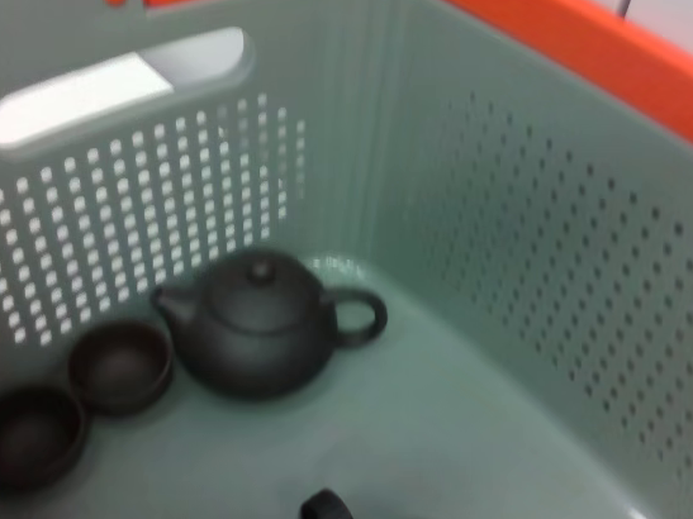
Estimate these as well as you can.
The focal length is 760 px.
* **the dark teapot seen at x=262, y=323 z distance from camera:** 35.6 centimetres
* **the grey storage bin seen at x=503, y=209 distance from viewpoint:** 35.8 centimetres
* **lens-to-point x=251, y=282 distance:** 36.2 centimetres
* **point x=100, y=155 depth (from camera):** 32.7 centimetres
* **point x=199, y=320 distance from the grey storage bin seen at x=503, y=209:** 15.2 centimetres
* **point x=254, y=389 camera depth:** 36.5 centimetres
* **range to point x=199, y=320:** 36.2 centimetres
